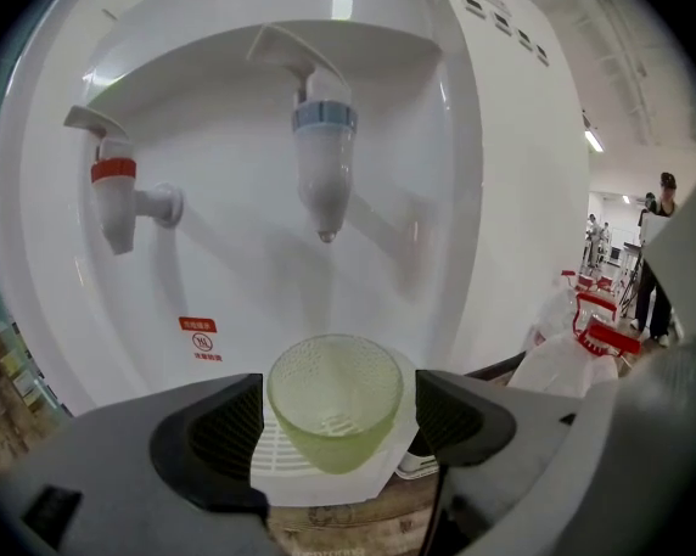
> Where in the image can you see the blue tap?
(x=323, y=162)
